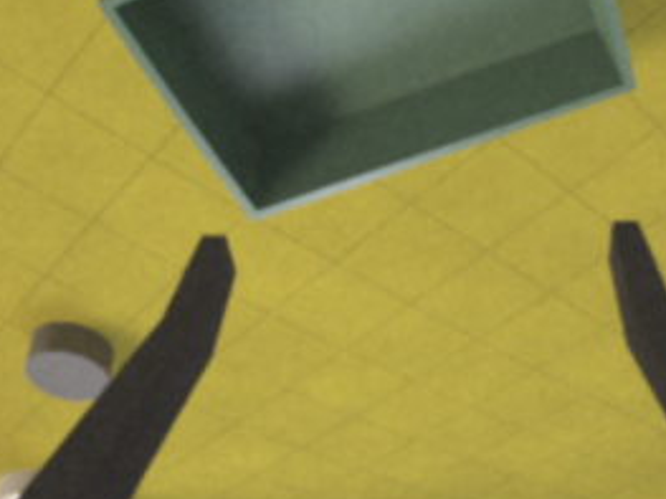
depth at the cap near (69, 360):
37.2cm
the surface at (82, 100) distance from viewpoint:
28.4cm
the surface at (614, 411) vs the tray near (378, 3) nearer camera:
the tray near (378, 3)
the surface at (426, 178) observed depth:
31.5cm
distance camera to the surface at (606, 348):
40.9cm
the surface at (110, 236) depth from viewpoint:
33.6cm
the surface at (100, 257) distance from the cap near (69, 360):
6.1cm
